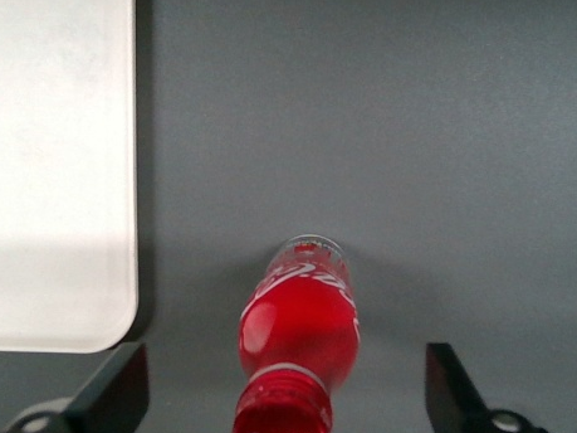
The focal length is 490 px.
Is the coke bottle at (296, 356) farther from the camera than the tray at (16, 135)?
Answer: no
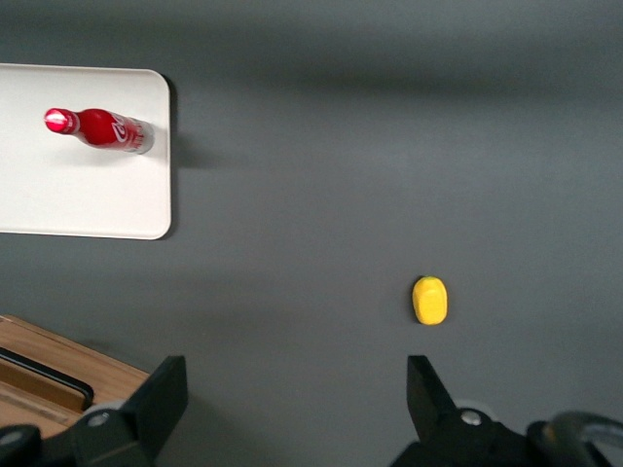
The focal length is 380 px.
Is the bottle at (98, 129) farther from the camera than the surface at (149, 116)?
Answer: no
